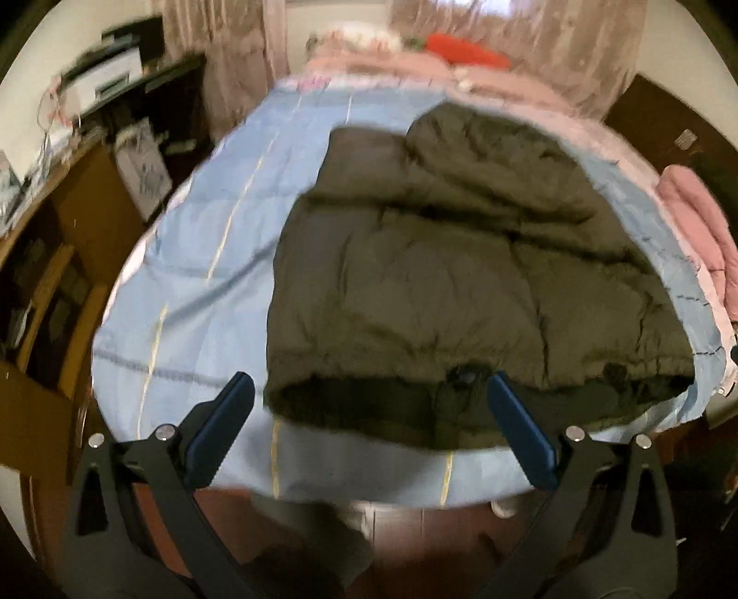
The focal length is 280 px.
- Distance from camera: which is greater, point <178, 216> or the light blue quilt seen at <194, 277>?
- I'd go with point <178, 216>.
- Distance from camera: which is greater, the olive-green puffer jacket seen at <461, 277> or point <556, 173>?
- I'd go with point <556, 173>.
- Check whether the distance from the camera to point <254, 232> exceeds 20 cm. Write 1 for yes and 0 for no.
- 1
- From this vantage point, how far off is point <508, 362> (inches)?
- Roughly 8.9 in from the viewpoint.
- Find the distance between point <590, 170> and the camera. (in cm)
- About 58.3 cm from the camera.
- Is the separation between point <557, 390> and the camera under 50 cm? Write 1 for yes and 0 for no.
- 1
